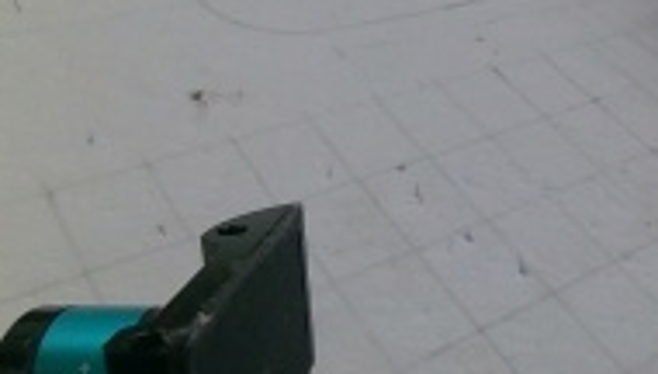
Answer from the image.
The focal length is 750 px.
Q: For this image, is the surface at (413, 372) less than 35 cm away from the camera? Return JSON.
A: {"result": true}
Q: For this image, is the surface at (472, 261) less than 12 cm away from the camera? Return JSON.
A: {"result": false}
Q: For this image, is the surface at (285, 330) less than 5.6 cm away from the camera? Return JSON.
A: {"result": false}
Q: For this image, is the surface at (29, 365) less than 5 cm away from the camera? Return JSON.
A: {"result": false}
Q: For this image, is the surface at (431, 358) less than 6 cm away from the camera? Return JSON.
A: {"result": false}
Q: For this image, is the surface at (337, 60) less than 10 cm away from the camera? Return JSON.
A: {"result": false}
